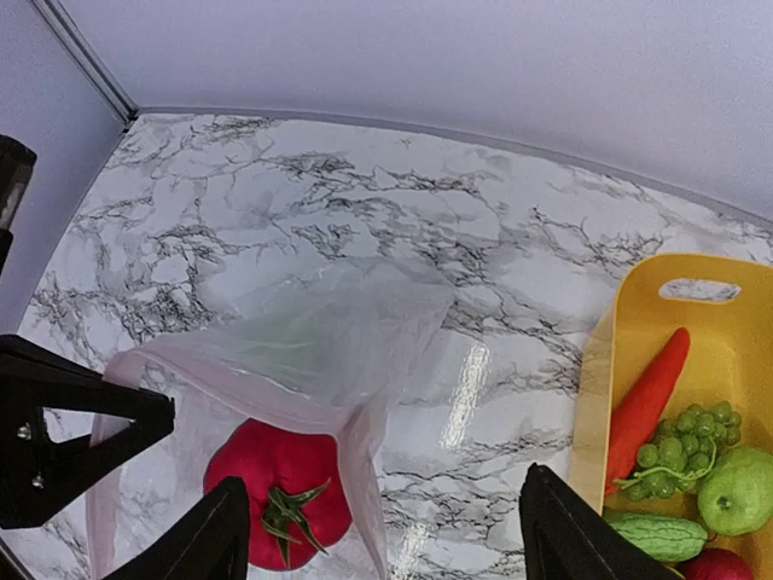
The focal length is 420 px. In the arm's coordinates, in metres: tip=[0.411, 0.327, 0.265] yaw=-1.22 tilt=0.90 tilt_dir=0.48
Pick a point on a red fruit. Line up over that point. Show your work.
Red fruit: at (283, 465)
Where the gripper would land: (428, 477)
Gap right in the image ~ -0.054 m
Gap up in the image ~ 0.008 m
Image right, in the arm's axes = (cos(yaw), sin(yaw)) = (cos(-1.22), sin(-1.22)) = (0.344, -0.939)
Image up, in the arm's axes = (-sin(yaw), cos(yaw)) = (0.939, 0.344)
Move = gap right * image right + gap up * image up = -0.054 * (0.344, -0.939) + 0.008 * (0.939, 0.344) = (-0.011, 0.053) m
Goal = tip + move = (0.411, 0.327) + (-0.011, 0.053) = (0.400, 0.380) m
Length of the move = sqrt((-0.011)**2 + 0.053**2) = 0.054 m
Lined up already (within 0.02 m)? 0.054 >= 0.02, so no
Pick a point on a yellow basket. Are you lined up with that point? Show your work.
Yellow basket: at (728, 367)
Where the gripper would land: (428, 477)
Gap right in the image ~ 0.303 m
Gap up in the image ~ 0.060 m
Image right, in the arm's axes = (cos(yaw), sin(yaw)) = (cos(-1.22), sin(-1.22)) = (0.344, -0.939)
Image up, in the arm's axes = (-sin(yaw), cos(yaw)) = (0.939, 0.344)
Move = gap right * image right + gap up * image up = 0.303 * (0.344, -0.939) + 0.060 * (0.939, 0.344) = (0.161, -0.264) m
Goal = tip + move = (0.411, 0.327) + (0.161, -0.264) = (0.572, 0.063) m
Length of the move = sqrt(0.161**2 + (-0.264)**2) = 0.309 m
Lined up (within 0.02 m)? 0.309 >= 0.02, so no
